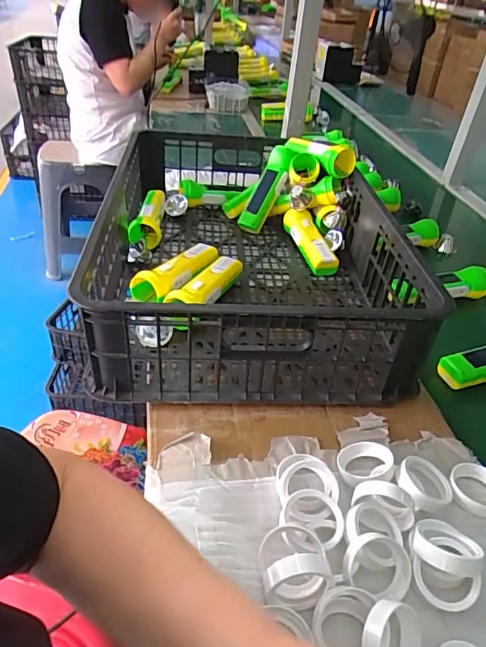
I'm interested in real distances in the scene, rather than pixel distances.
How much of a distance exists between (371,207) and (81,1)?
630mm

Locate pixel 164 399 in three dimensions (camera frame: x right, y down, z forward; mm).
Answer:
(-86, 83, 522)

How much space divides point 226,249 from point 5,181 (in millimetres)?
1393

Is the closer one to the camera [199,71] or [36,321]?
[199,71]

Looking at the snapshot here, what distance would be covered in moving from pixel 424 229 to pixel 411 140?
47.7cm

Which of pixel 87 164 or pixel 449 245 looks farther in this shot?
pixel 87 164

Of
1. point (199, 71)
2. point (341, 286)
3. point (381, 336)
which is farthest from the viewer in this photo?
point (199, 71)

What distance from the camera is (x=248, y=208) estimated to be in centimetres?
81.2

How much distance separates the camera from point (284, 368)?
0.574m

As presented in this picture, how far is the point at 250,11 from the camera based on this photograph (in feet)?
4.465

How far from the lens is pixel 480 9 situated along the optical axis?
1.714 m

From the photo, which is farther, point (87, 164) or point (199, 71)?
point (87, 164)

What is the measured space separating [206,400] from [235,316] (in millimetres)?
123

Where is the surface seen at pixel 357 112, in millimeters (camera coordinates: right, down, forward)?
(301, -553, 1241)

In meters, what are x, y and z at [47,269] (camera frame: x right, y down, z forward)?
(-0.689, -0.191, 1.667)

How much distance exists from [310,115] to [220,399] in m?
0.905

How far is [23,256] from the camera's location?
173.3 centimetres

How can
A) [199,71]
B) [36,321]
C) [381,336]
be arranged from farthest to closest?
1. [36,321]
2. [199,71]
3. [381,336]

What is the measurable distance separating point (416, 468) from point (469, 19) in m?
1.917

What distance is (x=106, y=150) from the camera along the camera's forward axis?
134.3cm

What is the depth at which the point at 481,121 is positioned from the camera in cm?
93.4

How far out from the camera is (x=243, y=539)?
40.6cm

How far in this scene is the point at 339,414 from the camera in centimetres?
52.5
